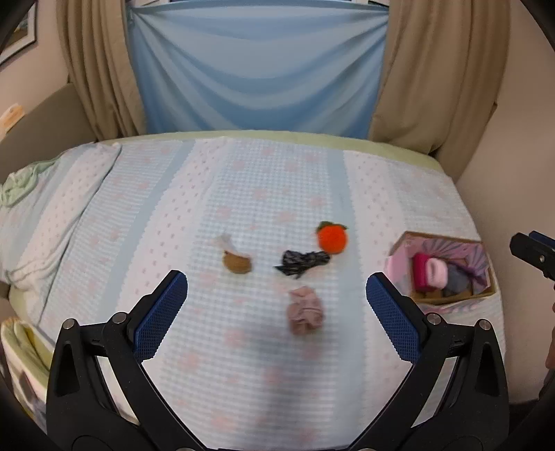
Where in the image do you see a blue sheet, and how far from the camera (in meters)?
[257, 69], 0.755 meters

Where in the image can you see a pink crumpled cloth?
(305, 311)

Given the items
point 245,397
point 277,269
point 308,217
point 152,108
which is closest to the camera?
point 245,397

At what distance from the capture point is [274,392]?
0.303 meters

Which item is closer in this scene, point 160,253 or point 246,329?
point 246,329

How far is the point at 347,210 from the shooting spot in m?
0.603

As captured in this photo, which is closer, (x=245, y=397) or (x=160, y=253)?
(x=245, y=397)

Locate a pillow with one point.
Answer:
[45, 222]

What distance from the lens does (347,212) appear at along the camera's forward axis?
59.9 centimetres

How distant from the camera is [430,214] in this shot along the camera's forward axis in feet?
2.009

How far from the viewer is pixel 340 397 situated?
29.4cm

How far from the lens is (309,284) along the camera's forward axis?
0.460m

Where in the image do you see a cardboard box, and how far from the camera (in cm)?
[451, 300], 34.7 cm

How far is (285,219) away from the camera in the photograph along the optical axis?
575 mm

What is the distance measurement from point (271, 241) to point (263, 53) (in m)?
0.774

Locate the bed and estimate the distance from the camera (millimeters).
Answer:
[243,364], 338 millimeters

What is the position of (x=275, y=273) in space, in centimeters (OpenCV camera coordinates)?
(-0.2, 12.4, 47.3)

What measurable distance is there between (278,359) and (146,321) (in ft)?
1.221

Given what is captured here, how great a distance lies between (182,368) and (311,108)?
1.048 m

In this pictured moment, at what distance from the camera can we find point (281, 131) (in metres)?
0.889

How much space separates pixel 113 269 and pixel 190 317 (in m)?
0.268

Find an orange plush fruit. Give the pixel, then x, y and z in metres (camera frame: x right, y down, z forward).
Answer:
[332, 237], at (0.130, 0.042, 0.485)

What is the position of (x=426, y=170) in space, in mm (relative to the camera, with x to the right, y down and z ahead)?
(689, -226, 784)
